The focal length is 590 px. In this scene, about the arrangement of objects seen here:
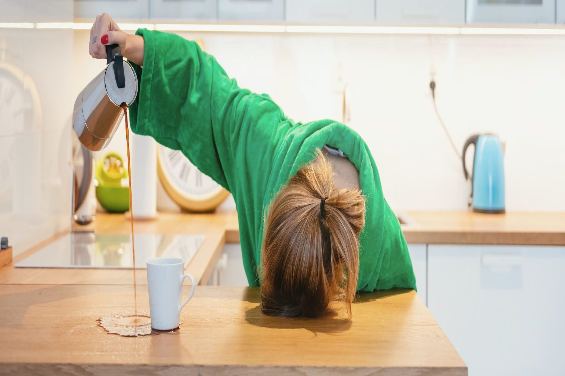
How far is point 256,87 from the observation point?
2.37m

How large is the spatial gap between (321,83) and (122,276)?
4.31 ft

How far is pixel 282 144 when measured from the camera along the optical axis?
1156 millimetres

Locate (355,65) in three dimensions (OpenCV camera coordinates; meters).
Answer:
(0.29, -0.49, 2.35)

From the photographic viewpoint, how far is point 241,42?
7.73ft

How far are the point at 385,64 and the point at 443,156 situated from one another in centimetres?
44

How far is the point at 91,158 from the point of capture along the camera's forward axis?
2006 mm

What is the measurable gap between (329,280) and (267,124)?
17.0 inches

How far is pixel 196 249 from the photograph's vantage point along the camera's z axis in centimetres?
164

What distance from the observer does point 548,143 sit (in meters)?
2.37

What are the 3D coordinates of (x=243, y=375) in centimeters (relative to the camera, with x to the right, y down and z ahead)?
(-5, 24, 75)

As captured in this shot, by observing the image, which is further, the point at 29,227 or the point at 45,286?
the point at 29,227

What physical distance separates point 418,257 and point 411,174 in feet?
1.82

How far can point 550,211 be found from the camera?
237cm

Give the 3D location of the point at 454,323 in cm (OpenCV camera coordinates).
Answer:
(56, 44, 192)

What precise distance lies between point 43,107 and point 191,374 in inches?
49.3

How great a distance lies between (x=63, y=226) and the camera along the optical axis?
1930mm

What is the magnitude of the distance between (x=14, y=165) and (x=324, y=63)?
4.18ft

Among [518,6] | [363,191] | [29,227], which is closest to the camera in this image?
[363,191]

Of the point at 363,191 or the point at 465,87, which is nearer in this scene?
the point at 363,191

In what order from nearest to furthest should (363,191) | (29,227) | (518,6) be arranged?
1. (363,191)
2. (29,227)
3. (518,6)

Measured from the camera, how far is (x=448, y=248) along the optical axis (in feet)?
6.27

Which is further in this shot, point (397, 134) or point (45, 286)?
point (397, 134)
